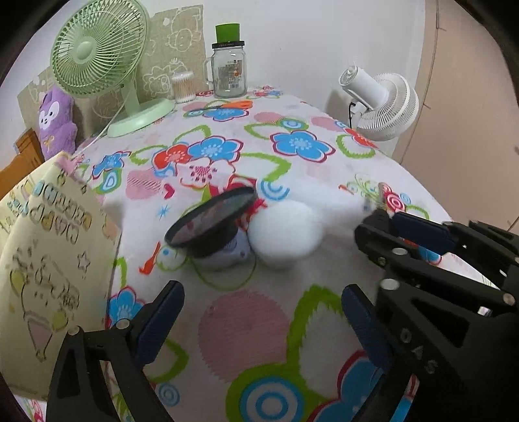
1. how long is the black round dish at (208,227)
Report lengths in cm.
6.3 cm.
